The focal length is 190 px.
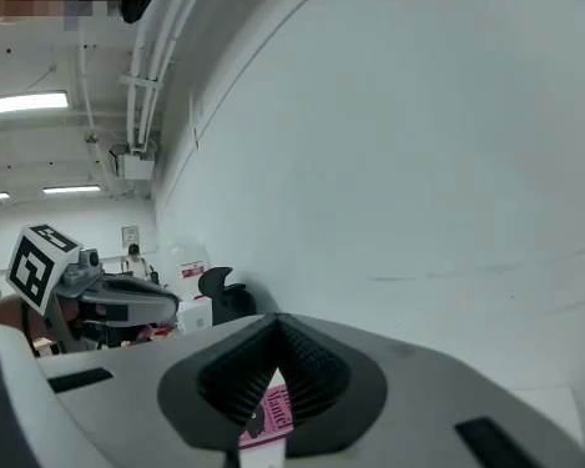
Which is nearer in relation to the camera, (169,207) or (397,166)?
(397,166)

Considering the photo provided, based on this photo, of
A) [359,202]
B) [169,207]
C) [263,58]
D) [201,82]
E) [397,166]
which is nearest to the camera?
[397,166]

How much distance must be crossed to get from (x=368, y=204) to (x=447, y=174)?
0.658ft

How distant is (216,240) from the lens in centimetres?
126.0

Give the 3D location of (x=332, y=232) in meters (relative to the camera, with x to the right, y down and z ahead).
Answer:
(0.122, -0.003, 0.570)

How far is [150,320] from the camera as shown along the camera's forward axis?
0.162 metres

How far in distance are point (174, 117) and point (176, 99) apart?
9.87 inches

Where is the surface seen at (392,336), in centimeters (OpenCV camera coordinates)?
(27.7, 28.2, 45.8)

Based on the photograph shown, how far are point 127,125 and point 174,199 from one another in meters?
1.105

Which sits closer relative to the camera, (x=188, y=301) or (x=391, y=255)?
(x=391, y=255)

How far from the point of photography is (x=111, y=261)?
3.893 metres

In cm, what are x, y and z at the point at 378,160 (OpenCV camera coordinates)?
(21.9, -18.3, 43.7)

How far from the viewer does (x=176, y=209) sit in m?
2.155

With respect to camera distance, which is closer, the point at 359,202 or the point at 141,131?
the point at 359,202

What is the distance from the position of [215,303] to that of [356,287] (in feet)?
2.860

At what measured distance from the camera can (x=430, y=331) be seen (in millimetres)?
383

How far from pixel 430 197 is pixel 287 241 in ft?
1.629

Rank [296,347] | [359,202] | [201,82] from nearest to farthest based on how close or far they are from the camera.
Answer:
[296,347], [359,202], [201,82]

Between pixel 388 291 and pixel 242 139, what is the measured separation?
907mm

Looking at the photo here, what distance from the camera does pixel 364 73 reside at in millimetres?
403

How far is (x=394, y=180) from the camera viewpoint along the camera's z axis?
0.417 metres

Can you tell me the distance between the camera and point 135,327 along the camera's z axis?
16.9 centimetres

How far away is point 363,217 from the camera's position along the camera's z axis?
491 millimetres
